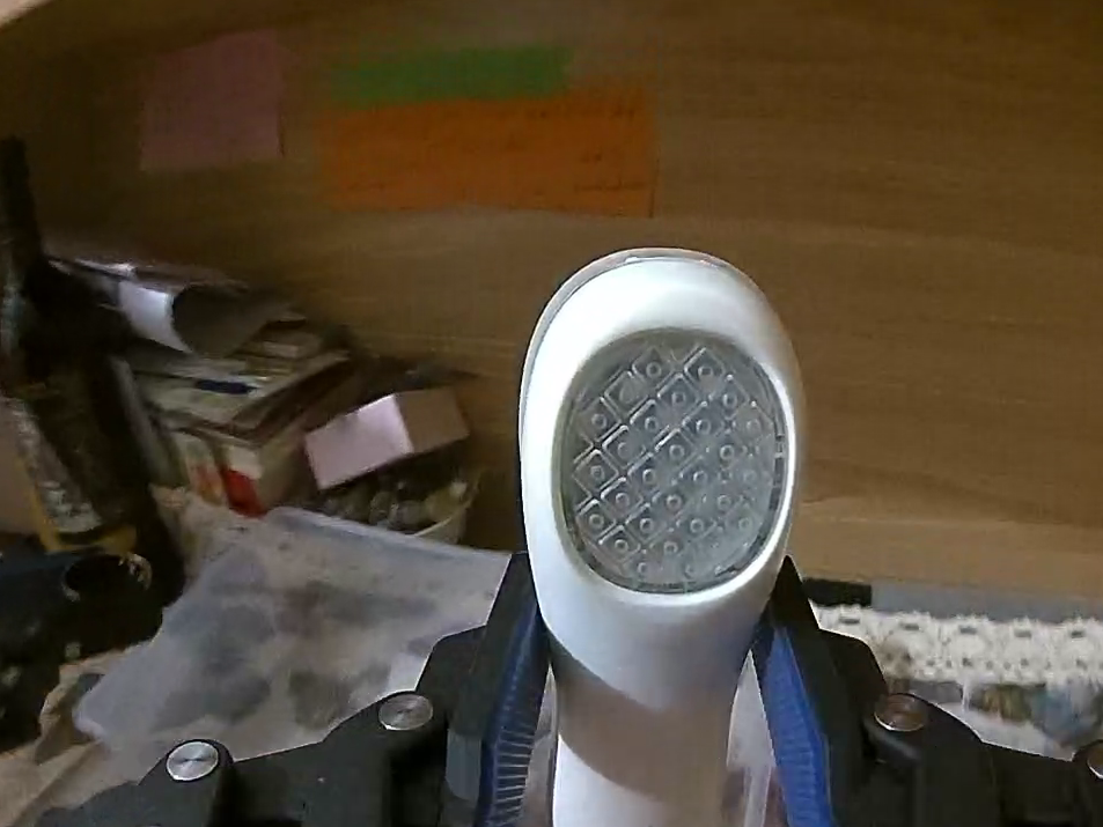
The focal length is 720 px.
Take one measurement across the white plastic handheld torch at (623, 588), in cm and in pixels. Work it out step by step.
Real size ≈ 3.2 cm
Endpoints: (536, 588), (770, 588)
Size in the image = 770 - 536 = 234 px
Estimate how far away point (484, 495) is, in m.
0.460
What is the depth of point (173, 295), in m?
0.313
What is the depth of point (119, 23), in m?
0.242
